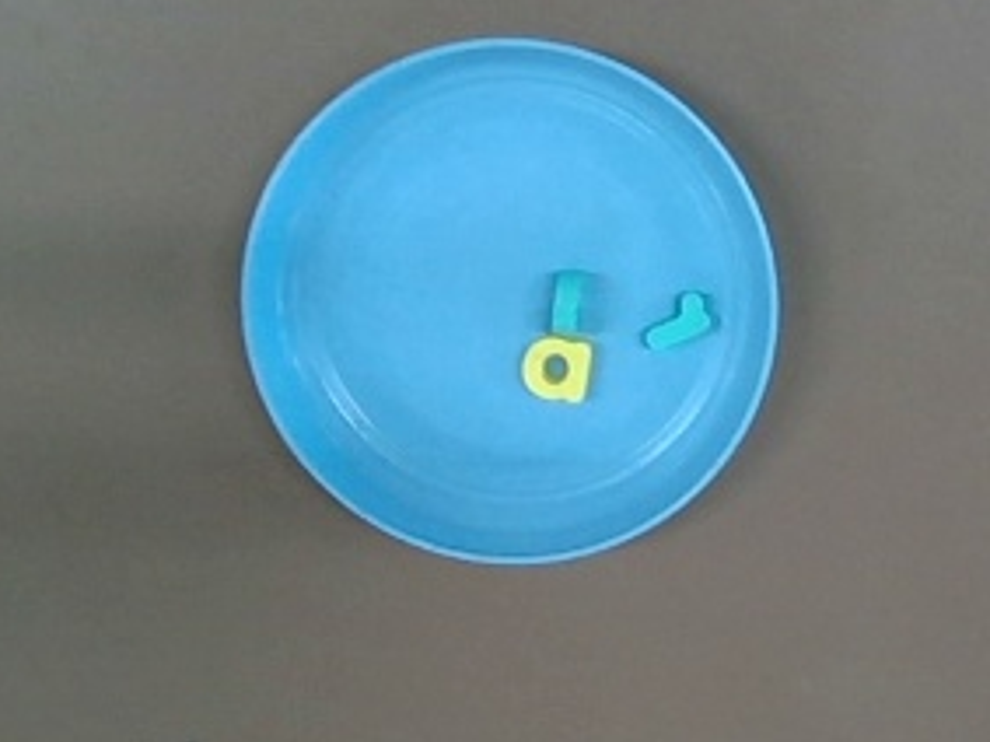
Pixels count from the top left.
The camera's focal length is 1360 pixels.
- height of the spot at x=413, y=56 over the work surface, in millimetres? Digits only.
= 28
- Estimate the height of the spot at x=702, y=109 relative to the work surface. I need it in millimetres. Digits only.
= 0
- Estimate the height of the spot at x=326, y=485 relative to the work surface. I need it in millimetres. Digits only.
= 23
